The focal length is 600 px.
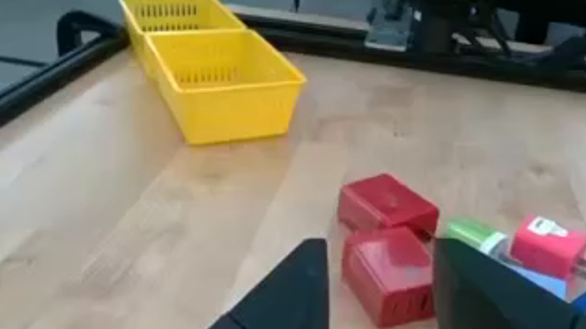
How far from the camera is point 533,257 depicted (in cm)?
37.4

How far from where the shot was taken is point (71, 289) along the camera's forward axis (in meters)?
0.35

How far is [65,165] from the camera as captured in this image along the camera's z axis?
0.48m

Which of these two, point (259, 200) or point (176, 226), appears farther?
point (259, 200)

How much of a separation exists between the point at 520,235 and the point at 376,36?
436 millimetres

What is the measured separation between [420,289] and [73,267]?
0.686ft

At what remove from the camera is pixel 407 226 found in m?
0.39

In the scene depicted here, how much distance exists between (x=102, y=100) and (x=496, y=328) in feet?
1.84

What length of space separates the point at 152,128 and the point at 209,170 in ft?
0.29

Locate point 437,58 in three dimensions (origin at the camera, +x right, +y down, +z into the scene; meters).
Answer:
(0.175, -0.129, 0.715)

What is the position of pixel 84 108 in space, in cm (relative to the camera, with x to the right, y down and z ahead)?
(-19.6, -5.3, 57.2)

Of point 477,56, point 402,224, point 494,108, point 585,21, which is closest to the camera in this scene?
point 402,224

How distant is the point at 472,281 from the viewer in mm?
84

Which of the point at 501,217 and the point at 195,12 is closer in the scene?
the point at 501,217

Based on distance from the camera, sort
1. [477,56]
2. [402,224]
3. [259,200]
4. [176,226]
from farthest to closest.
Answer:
[477,56] → [259,200] → [176,226] → [402,224]

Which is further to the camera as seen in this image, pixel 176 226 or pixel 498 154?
pixel 498 154

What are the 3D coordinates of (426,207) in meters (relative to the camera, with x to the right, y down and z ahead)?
(0.089, 0.029, 0.397)

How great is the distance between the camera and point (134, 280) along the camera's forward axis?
0.37 metres

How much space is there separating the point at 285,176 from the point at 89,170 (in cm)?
15.2

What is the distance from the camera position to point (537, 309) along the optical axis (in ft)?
0.24

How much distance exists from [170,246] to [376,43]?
43.8 cm

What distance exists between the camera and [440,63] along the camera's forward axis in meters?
0.71

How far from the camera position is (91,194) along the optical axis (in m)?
0.44
